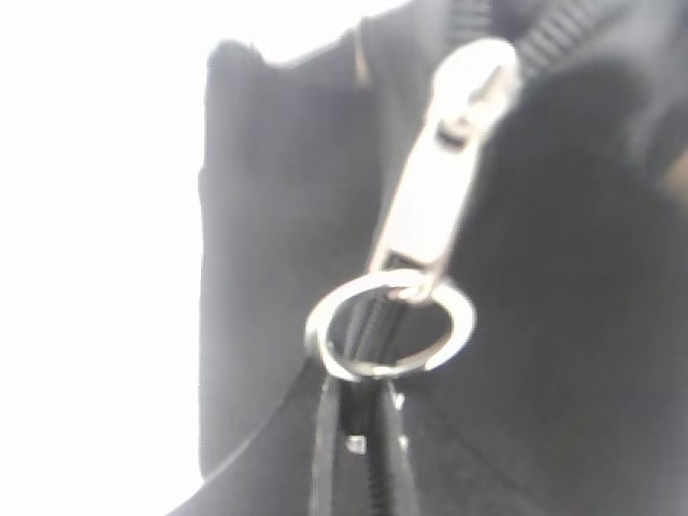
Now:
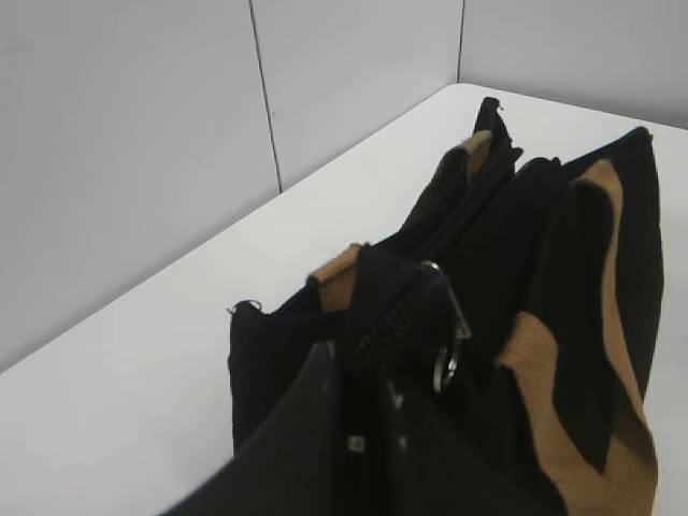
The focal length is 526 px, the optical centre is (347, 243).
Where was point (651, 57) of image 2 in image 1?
out of view
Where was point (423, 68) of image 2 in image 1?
out of view
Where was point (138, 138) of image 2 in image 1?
out of view
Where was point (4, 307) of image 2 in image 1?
out of view
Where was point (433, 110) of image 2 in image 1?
out of view
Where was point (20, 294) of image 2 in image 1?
out of view
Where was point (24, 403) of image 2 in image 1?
out of view
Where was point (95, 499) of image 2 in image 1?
out of view
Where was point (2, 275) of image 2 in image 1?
out of view
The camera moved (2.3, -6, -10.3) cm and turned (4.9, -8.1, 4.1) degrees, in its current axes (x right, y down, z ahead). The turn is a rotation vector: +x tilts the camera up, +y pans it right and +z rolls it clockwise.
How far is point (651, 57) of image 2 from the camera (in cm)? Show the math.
Match in image 1: out of view, so can't triangulate
Depth by eye ≈ 73.4 cm
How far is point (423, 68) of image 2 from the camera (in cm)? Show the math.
Match in image 1: out of view, so can't triangulate
Depth by eye ≈ 77.4 cm
